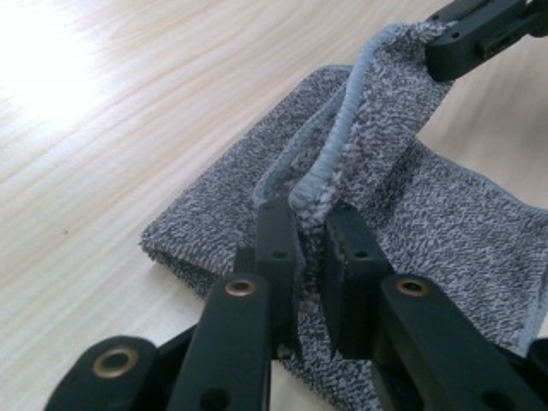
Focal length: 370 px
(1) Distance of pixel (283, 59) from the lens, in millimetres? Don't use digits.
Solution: Two hundred fifty-six millimetres
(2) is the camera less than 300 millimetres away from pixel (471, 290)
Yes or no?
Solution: Yes
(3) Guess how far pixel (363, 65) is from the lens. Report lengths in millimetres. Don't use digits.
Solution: One hundred thirty-four millimetres
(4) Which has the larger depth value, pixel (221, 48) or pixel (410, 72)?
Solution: Pixel (221, 48)
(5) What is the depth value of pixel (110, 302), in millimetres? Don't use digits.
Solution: One hundred fifty-four millimetres
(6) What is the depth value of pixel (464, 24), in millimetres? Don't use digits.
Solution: One hundred fifty-seven millimetres
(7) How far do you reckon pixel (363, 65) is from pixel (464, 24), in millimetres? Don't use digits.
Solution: Fifty-nine millimetres
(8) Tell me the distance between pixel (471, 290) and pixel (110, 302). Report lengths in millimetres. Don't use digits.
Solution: One hundred fifty-seven millimetres
